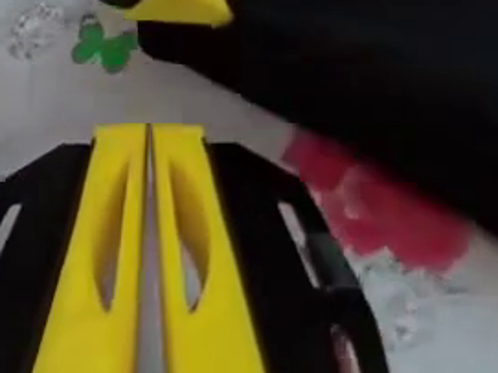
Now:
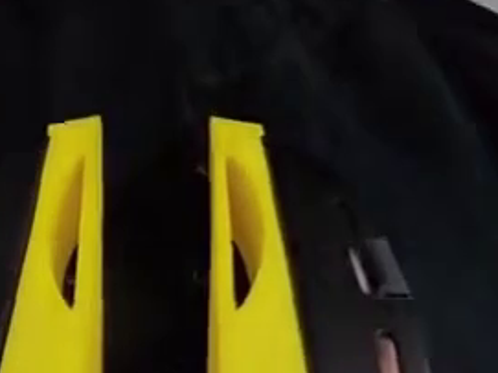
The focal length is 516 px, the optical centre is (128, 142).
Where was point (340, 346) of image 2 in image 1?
on the gripper
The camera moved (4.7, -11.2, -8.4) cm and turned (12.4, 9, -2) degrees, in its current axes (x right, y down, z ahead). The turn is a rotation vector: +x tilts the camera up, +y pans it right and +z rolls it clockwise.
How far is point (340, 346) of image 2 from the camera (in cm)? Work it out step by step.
In image 1: it moves with the camera, so can't triangulate
Depth ~ 6.8 cm
